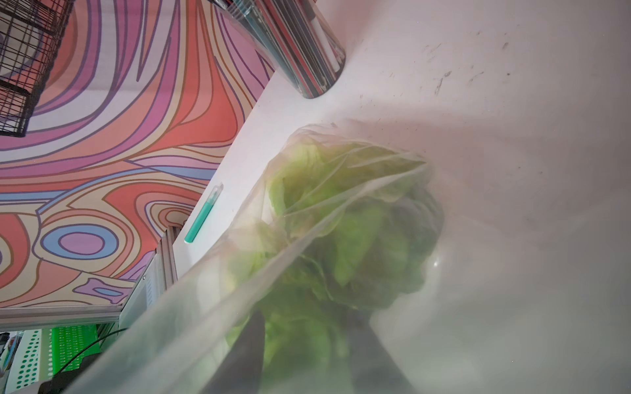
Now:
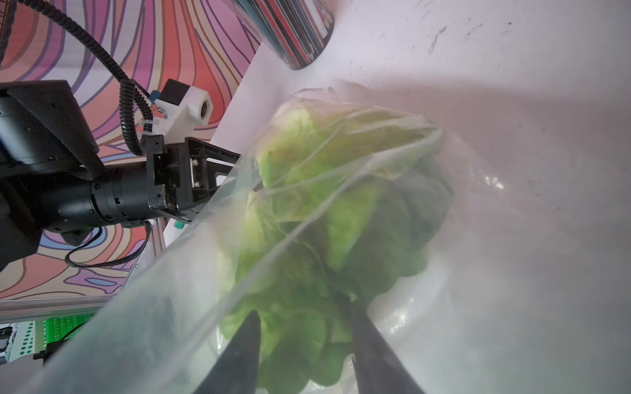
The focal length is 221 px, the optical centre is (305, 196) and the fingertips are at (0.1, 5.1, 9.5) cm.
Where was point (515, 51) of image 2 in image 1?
[513, 98]
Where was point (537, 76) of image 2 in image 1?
[533, 122]
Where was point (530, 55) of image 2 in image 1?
[527, 104]
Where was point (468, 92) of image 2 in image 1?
[470, 132]
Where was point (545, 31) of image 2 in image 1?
[540, 83]
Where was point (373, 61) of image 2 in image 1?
[382, 97]
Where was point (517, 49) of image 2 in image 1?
[515, 97]
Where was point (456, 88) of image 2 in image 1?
[460, 128]
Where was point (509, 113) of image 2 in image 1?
[508, 153]
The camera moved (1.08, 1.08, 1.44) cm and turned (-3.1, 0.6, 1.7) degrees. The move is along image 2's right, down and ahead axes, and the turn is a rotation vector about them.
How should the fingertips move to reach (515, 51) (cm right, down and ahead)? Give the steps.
Same point in image 1: (513, 98)
Lens distortion: small, but non-square pixels can throw off triangulation
Estimated depth ≈ 15.9 cm
Right of the camera ≈ 15.2 cm
Down from the camera ≈ -9.8 cm
From the fingertips = (right, down, depth) − fingertips = (15.2, -9.8, 15.9) − (0.1, 5.1, 9.5) = (15.1, -14.9, 6.4) cm
Between the fingers? no
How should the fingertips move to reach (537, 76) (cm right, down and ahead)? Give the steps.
Same point in image 1: (533, 122)
Lens distortion: small
Corrected for the turn = (533, 122) rotated by (3.1, -0.6, -1.7) degrees = (530, 102)
Parallax in y = 102 − 76 = 26 px
Pixels from centre = 102 − 196 = -94 px
Depth = (focal length × move down − pixels from centre × move ahead) / parallax = (221 × 1.08 − (-94) × 1.44) / 26 = (238.68 − (-135.36)) / 26 = 374.04 / 26 = 14.4 cm
Right of the camera ≈ 15.2 cm
Down from the camera ≈ -7.3 cm
From the fingertips = (right, down, depth) − fingertips = (15.2, -7.3, 14.4) − (0.1, 5.1, 9.5) = (15.1, -12.4, 4.9) cm
Between the fingers? no
